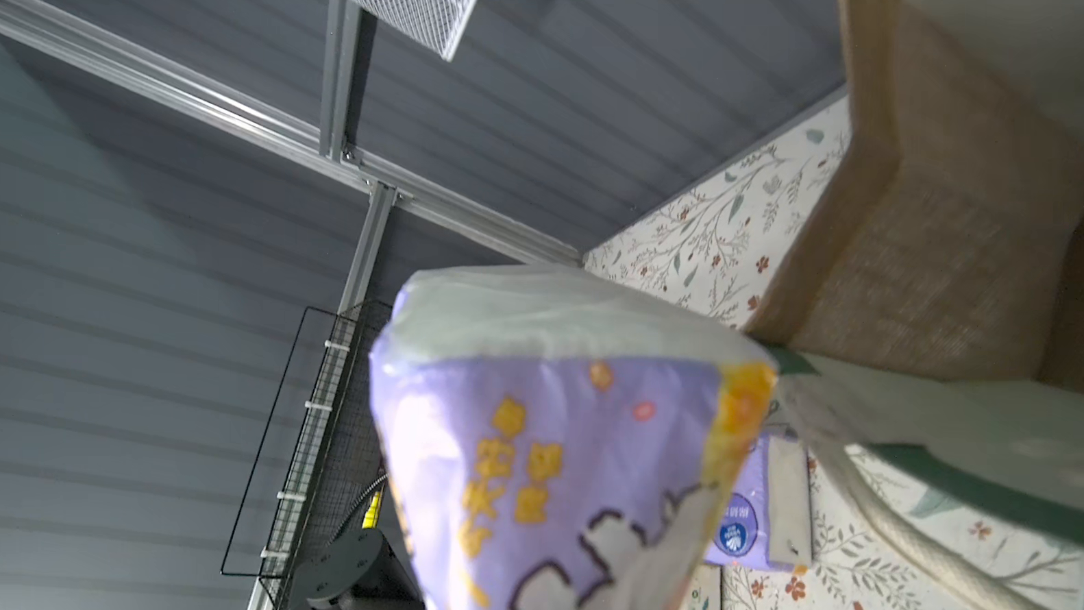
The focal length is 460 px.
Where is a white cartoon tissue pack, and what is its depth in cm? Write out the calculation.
Pixel: (572, 501)
Edge pixels: (390, 474), (686, 590)
Apparent size = √((686 - 390)² + (590 - 474)²) = 318 px
Physical size ≈ 4.2 cm
Depth = focal length × physical size / apparent size = 460 × 4.2 / 318 = 6.1 cm
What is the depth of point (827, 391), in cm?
18.1
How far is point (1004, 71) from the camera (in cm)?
21.9
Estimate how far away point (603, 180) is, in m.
0.691
